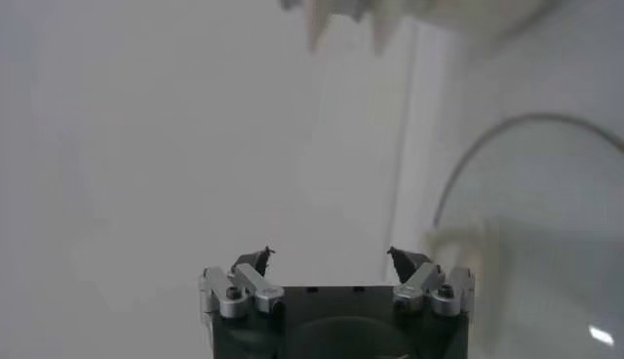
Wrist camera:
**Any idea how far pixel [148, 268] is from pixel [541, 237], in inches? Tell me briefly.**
Straight-line distance, pixel [148, 268] to pixel [541, 237]: 23.0 in.

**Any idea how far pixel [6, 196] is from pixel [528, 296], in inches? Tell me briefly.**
Straight-line distance, pixel [6, 196] to pixel [528, 296]: 29.9 in.

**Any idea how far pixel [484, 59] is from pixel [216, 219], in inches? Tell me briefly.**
Straight-line distance, pixel [484, 59] to pixel [216, 219]: 18.8 in.

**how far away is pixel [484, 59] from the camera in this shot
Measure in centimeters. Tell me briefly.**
Along the camera's viewing axis, pixel [484, 59] is 33.8 cm out.

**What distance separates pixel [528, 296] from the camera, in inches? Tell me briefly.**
The distance from the camera to pixel [528, 296] is 8.9 in.

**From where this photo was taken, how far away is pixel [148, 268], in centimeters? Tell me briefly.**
From the viewpoint of this photo, pixel [148, 268] is 57.0 cm away.

